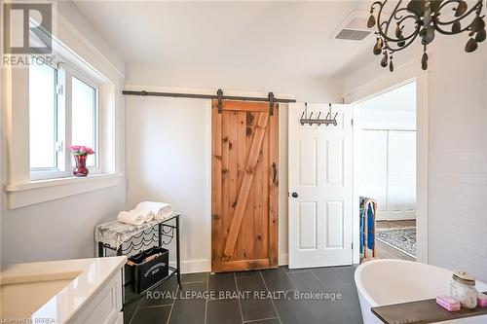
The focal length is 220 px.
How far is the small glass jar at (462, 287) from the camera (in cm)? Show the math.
Edges: (464, 272), (464, 307)
Physical size ≈ 17.0 cm
Size in pixels = 307 − 272 = 35 px
Distance from the camera = focal length × physical size / size in pixels = 220 × 17.0 / 35 = 106.9 cm
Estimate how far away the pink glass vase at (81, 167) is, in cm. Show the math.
Edges: (80, 155), (80, 177)
Physical size ≈ 15.6 cm
Size in pixels = 177 − 155 = 22 px
Distance from the camera = focal length × physical size / size in pixels = 220 × 15.6 / 22 = 156.0 cm
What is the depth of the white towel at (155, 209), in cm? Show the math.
Edges: (134, 208), (173, 211)
Physical size ≈ 38.0 cm
Size in pixels = √((173 − 134)² + (211 − 208)²) = 39 px
Distance from the camera = focal length × physical size / size in pixels = 220 × 38.0 / 39 = 214.4 cm
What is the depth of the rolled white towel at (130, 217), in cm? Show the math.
Edges: (117, 215), (145, 219)
Physical size ≈ 24.5 cm
Size in pixels = √((145 − 117)² + (219 − 215)²) = 28 px
Distance from the camera = focal length × physical size / size in pixels = 220 × 24.5 / 28 = 192.5 cm
